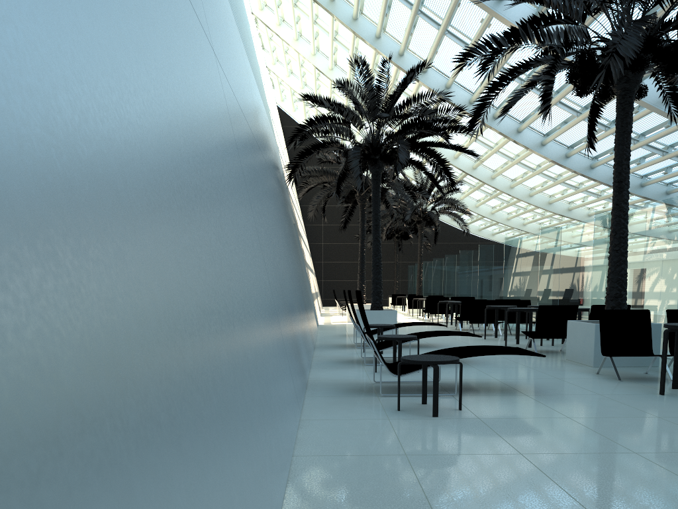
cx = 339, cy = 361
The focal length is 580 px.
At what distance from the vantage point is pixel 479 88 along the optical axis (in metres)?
18.5

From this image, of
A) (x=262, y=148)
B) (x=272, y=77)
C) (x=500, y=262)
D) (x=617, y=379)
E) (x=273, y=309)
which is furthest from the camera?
(x=272, y=77)

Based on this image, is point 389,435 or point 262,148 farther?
point 262,148

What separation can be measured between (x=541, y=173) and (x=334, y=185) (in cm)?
989

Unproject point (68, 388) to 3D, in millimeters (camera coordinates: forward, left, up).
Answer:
(1038, 486, -47)

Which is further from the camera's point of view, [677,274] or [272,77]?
[272,77]

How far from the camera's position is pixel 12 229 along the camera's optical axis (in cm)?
97

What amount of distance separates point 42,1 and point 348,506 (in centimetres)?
252

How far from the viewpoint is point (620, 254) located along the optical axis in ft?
29.1

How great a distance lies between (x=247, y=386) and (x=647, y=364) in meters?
7.65

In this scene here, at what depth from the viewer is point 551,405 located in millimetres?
5815

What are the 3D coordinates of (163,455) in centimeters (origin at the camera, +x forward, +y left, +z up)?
(145, 44, -24)

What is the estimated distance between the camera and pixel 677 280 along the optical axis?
30.7 feet

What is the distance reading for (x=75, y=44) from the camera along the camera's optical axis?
1.49 metres

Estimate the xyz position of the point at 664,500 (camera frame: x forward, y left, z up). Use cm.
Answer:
(319, -180, -77)

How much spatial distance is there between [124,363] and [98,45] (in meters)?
1.02

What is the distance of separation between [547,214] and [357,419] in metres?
26.9

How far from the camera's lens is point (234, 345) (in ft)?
9.15

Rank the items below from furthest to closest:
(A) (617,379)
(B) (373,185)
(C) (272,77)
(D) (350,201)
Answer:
(C) (272,77) → (D) (350,201) → (B) (373,185) → (A) (617,379)

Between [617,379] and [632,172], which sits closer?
[617,379]

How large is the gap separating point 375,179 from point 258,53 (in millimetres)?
10005

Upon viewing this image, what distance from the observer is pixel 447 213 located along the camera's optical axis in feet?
90.0

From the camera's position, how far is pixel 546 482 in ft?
11.5
